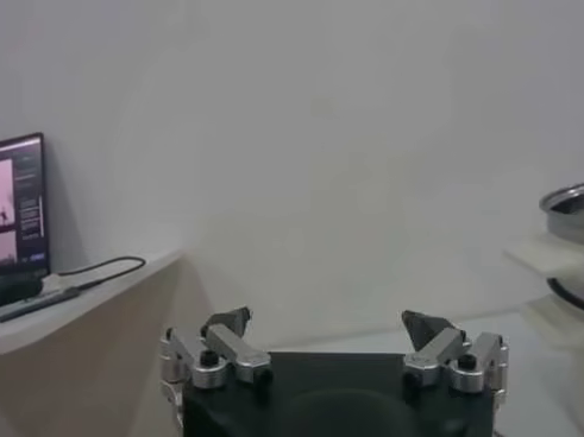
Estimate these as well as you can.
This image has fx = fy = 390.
Estimate the true distance between the spot at 281,285 and the spot at 475,192. Answer in inches. A rough figure will do. Just the number. -> 14
How far are the spot at 438,246 and the spot at 26,214 from each other? Answer in inches. A rough figure will do. Just the number. -> 28
Taking depth into account, what's the distance between the spot at 559,54 and the spot at 369,116? Answer in inches. A rough figure will do. Just the number. -> 12
From where the camera stands, is the spot at 582,287 or the spot at 369,116 closer? -> spot at 582,287
What depth would a depth sensor at the camera report for the spot at 438,246? Answer in inches. A rough figure will do. Just the number. -> 25
Find the distance between the spot at 475,192 and the camera. Answer in inches. A rough figure will do. Just the number. -> 24
Give the depth of the spot at 559,54 relative to the camera. Answer in inches. A rough figure will do. Just the number. -> 22
